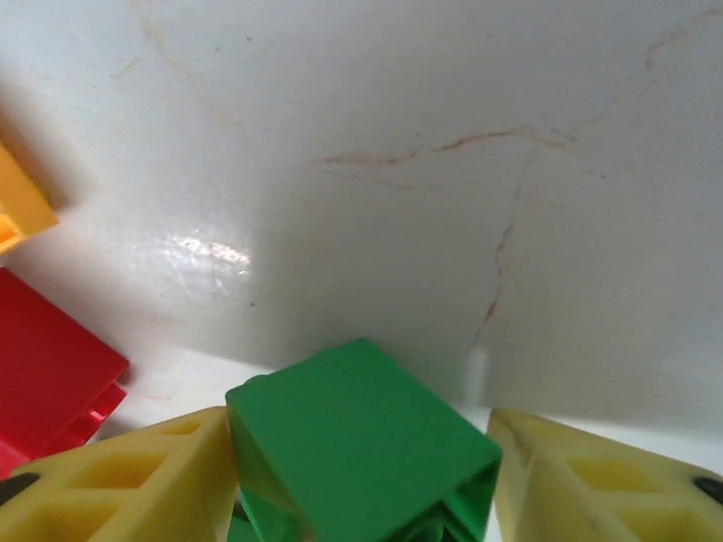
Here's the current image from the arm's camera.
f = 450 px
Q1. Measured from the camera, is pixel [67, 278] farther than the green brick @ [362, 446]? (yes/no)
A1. yes

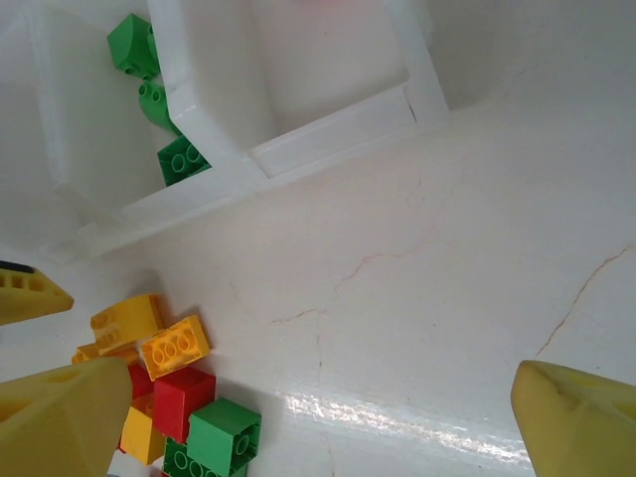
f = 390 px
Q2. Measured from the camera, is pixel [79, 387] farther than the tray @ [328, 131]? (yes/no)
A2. no

